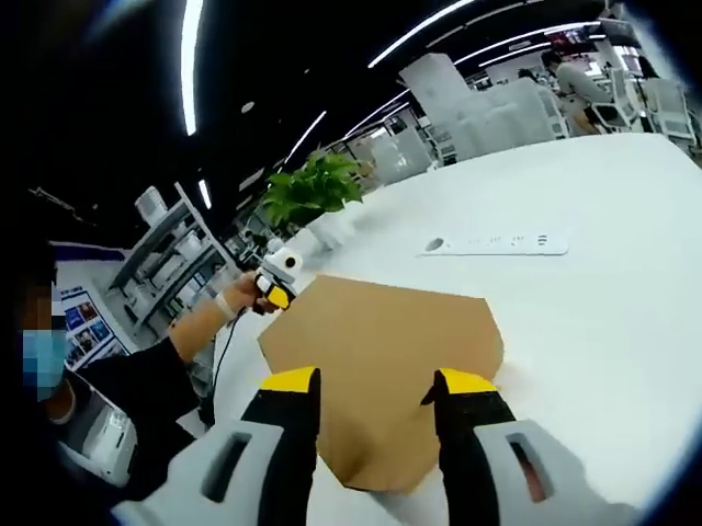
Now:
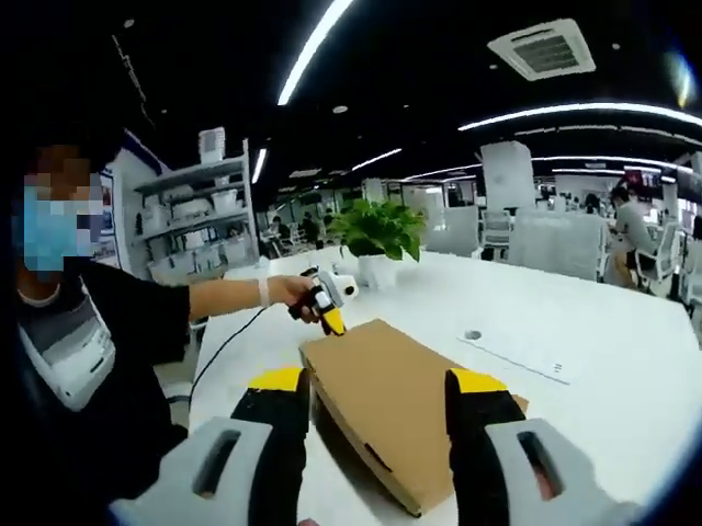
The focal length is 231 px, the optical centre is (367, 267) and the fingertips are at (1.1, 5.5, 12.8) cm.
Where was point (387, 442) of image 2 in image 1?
[360, 408]
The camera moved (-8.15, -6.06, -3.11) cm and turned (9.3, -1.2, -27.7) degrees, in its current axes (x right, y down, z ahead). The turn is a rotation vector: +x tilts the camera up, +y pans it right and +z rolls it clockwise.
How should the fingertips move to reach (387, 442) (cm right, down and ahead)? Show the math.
Match in image 1: (360, 408)
Lens distortion: too large to triangulate
Depth by eye: about 16.7 cm
Right of the camera: about 1.9 cm
Down from the camera: about 16.1 cm
From the fingertips = (right, down, depth) - fingertips = (1.9, 16.1, 16.7) - (1.1, 5.5, 12.8) = (0.8, 10.6, 3.9) cm
Between the fingers? no
